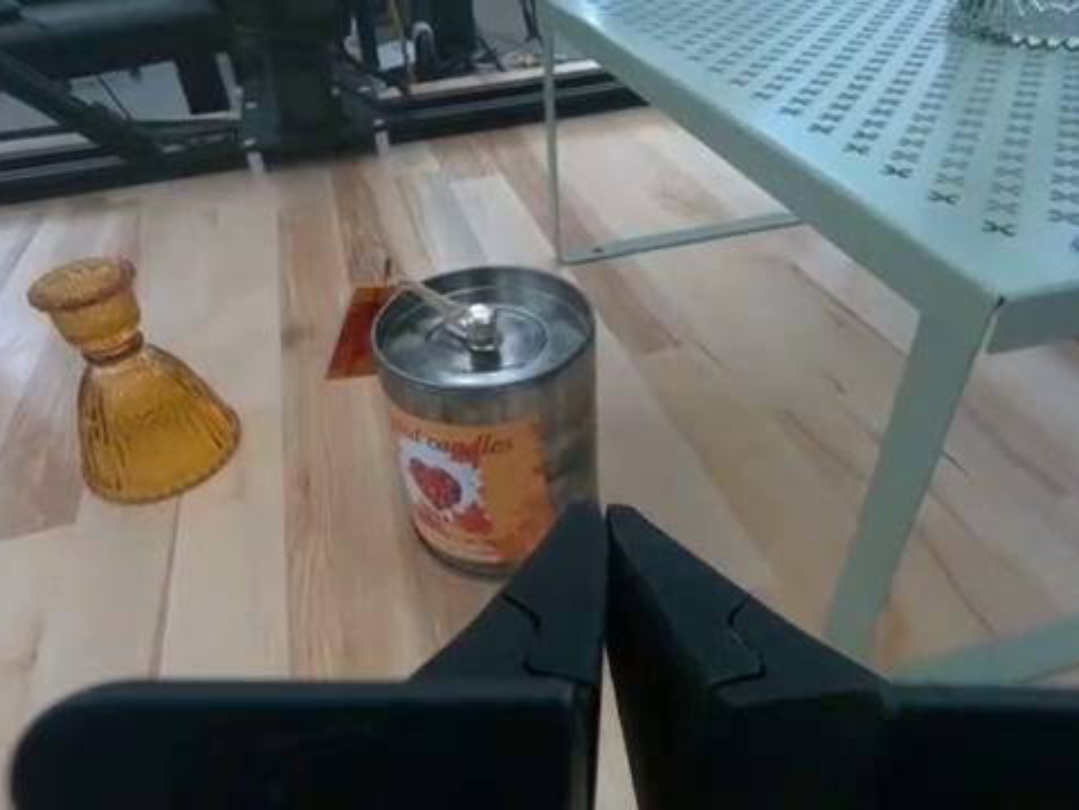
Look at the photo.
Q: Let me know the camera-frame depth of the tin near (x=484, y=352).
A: 235 mm.
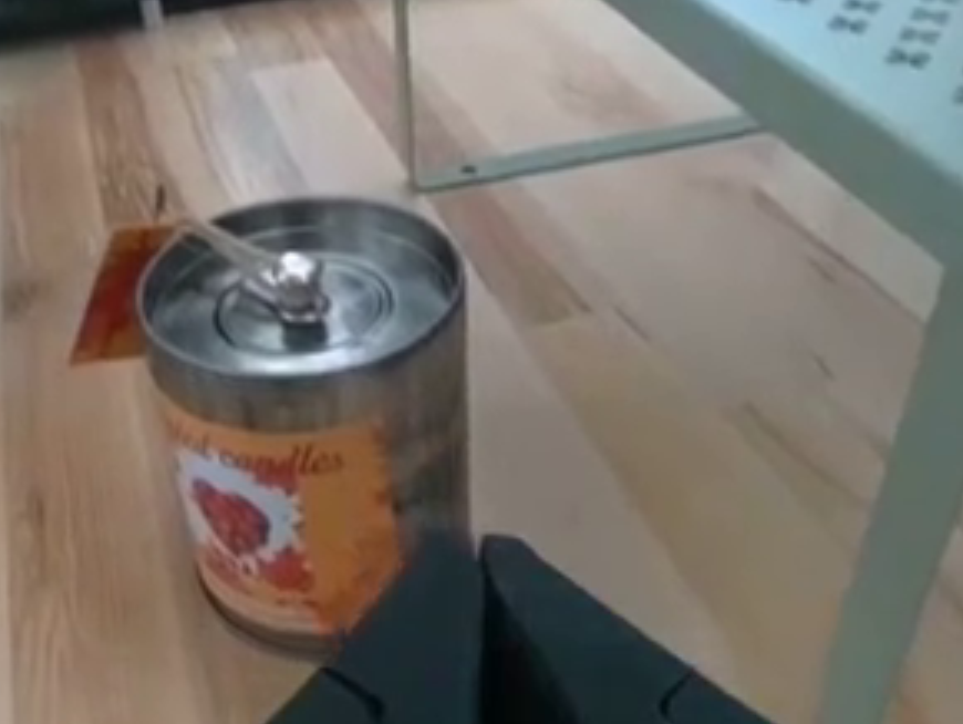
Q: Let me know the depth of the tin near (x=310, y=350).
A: 229 mm.
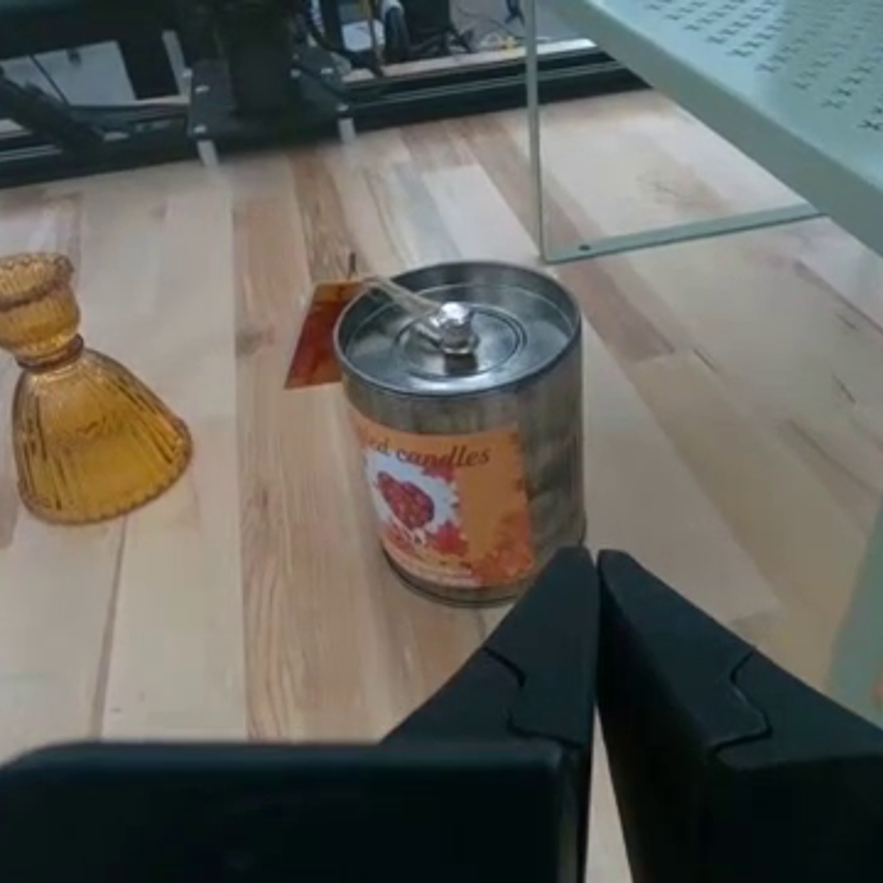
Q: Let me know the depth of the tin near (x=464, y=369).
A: 226 mm.
